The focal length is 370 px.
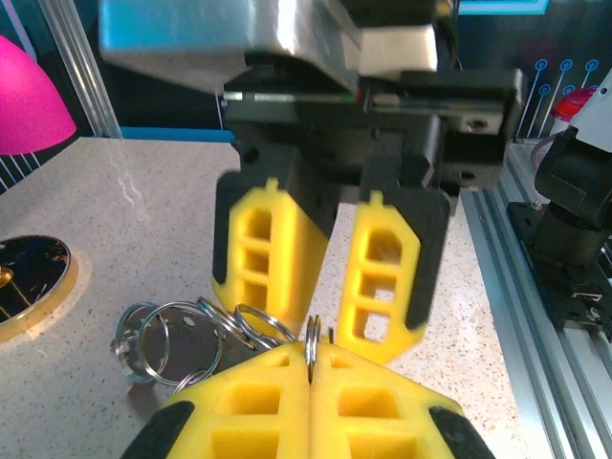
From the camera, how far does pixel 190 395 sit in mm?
68

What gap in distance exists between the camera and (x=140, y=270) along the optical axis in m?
0.439

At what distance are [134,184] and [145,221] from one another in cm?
11.0

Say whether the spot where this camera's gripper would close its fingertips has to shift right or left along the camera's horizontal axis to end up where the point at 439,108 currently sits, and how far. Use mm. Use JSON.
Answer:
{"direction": "right", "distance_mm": 38}

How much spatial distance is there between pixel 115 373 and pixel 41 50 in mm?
596

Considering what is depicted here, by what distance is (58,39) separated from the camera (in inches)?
25.64

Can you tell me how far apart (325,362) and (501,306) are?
14.29 inches

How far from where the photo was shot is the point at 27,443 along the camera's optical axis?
11.58 inches

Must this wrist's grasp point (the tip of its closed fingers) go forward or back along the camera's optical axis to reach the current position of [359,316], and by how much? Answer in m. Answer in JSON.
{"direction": "forward", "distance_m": 0.020}

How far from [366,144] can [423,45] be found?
1.23 inches

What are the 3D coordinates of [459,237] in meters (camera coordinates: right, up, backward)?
(0.191, -0.011, -0.463)

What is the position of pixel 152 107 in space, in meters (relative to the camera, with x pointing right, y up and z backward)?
(-0.310, 0.246, -0.749)

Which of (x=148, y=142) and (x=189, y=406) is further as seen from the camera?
(x=148, y=142)

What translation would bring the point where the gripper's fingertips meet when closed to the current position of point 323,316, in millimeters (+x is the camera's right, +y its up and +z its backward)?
(17, -55, -287)

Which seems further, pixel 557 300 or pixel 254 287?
pixel 557 300

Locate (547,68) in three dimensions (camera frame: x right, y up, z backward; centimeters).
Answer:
(38.1, 25.3, -58.1)

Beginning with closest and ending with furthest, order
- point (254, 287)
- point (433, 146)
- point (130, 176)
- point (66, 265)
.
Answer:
point (433, 146), point (254, 287), point (66, 265), point (130, 176)

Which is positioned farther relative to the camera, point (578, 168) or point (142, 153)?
point (142, 153)

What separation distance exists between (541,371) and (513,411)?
53 millimetres

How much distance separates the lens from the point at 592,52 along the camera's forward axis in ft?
1.838

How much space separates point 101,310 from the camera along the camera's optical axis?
394 millimetres

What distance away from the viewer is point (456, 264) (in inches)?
16.80

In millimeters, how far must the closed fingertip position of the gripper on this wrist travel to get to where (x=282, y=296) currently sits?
31

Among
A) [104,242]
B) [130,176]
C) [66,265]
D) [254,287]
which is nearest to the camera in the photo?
[254,287]

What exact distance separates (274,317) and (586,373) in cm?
33.9

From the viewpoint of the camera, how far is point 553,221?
390 millimetres

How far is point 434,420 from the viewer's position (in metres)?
0.061
